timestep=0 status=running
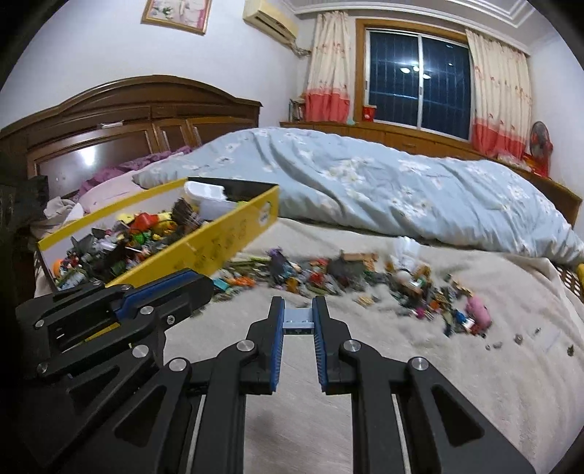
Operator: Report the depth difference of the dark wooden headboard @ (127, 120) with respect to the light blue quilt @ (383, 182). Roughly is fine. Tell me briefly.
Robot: About 0.24 meters further away.
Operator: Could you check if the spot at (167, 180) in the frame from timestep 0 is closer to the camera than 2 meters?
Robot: yes
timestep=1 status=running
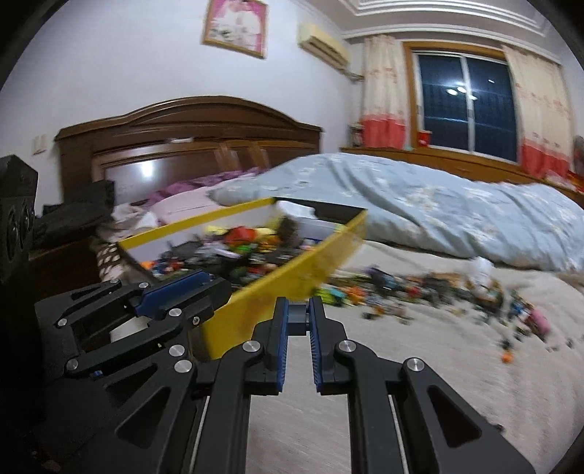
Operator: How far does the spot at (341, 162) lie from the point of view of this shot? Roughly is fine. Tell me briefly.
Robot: 0.93 meters or so.
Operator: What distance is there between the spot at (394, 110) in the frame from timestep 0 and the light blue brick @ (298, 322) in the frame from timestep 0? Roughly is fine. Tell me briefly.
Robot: Roughly 2.91 meters.
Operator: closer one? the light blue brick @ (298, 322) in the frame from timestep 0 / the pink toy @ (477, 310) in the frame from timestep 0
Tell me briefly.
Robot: The light blue brick is closer to the camera.
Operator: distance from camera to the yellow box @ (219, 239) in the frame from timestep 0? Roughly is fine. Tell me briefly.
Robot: The camera is 0.34 meters from the yellow box @ (219, 239) in the frame from timestep 0.
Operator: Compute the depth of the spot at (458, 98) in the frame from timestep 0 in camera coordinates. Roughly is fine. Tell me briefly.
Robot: Approximately 1.72 meters.
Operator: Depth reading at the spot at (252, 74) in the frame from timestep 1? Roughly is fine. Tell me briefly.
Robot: I'd say 1.27 meters.
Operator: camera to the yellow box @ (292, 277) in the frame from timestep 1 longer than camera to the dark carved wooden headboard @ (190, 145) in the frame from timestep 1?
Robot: no
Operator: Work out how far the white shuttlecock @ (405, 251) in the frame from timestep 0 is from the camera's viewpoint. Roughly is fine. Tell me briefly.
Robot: 0.35 meters.
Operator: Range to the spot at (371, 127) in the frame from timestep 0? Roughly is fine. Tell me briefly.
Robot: Roughly 2.04 meters.
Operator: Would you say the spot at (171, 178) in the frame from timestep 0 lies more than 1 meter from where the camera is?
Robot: no
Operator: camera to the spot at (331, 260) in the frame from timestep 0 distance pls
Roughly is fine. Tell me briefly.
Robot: Looks like 0.36 meters.
